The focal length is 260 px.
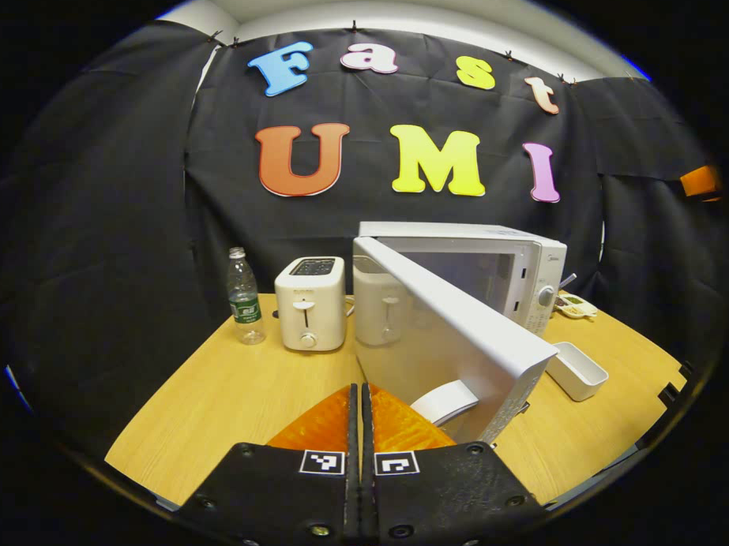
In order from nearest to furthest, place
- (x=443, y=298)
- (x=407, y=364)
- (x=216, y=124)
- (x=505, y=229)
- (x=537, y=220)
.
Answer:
(x=443, y=298)
(x=407, y=364)
(x=505, y=229)
(x=216, y=124)
(x=537, y=220)

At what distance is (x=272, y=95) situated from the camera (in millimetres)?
625

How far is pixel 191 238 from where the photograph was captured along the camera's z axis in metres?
0.67

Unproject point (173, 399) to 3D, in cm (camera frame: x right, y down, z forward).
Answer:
(-29.8, 22.1, 25.7)

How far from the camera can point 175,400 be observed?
0.843 ft

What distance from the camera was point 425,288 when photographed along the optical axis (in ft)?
0.57

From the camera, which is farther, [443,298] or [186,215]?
[186,215]

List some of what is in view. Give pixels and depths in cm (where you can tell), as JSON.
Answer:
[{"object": "microwave door", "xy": [452, 335], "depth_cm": 13.1}, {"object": "toaster", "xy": [310, 302], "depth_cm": 40.8}, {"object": "water bottle", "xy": [246, 297]}]

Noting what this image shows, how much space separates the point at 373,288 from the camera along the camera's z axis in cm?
27.6

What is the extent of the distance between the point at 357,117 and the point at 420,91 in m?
0.28

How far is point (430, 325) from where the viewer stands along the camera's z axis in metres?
0.15

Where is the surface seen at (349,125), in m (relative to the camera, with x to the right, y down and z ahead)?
(-0.050, -0.553, 0.696)

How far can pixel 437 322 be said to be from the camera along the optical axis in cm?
14.5

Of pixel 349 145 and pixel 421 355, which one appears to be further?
pixel 349 145

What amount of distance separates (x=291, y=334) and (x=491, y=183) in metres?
0.85

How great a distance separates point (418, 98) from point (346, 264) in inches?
28.92

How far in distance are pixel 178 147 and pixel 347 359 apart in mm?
867

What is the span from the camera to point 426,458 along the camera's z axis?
0.06m
